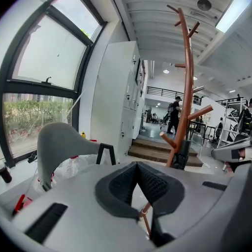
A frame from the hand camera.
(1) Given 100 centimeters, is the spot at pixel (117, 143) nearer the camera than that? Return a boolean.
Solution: True
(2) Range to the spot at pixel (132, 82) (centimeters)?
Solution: About 89.3 centimeters from the camera.
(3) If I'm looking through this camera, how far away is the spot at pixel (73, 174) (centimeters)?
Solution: I'd say 46.3 centimeters.
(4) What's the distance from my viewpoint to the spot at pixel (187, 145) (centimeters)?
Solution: It's about 18.3 centimeters away.
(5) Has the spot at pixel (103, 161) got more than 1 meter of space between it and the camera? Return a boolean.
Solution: False
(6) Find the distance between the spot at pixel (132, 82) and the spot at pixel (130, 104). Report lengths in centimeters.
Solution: The distance is about 29.9 centimeters.
